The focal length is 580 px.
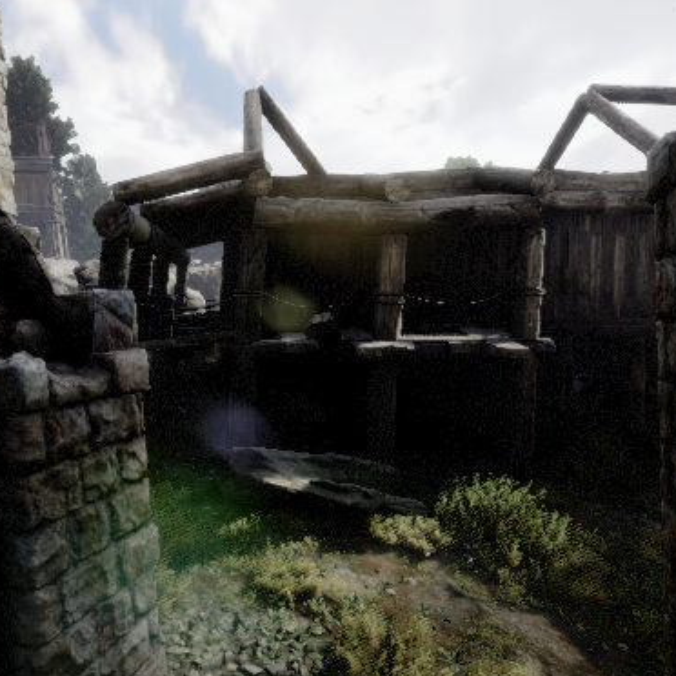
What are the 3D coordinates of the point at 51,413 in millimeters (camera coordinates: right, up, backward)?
(-1691, -445, -3219)

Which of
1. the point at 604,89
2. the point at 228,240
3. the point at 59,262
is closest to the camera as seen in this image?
the point at 228,240

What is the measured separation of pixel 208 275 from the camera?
36647mm

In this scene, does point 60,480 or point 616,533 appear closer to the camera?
point 60,480

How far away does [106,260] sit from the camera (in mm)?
9104

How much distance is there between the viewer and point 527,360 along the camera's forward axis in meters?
9.93

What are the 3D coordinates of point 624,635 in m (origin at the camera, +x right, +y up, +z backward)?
(2.98, -3.16, -6.46)

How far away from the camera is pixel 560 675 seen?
5620mm

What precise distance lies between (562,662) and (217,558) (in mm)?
3726

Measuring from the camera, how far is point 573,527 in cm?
871

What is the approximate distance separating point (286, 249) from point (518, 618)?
25.0 feet

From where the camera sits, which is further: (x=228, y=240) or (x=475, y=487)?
(x=228, y=240)

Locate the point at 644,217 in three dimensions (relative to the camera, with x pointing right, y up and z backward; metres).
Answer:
(6.00, 2.38, -12.63)

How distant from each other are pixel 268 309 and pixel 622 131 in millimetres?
10126

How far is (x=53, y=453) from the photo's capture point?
321cm

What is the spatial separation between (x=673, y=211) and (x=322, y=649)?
4594 millimetres

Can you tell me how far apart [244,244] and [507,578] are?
601cm

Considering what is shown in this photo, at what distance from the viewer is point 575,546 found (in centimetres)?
841

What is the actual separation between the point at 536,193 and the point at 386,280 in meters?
2.73

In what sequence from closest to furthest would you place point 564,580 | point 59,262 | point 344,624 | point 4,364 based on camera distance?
point 4,364 → point 344,624 → point 564,580 → point 59,262

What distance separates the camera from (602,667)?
19.2ft

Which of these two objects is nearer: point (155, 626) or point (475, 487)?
point (155, 626)

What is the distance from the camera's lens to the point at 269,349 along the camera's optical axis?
926 cm
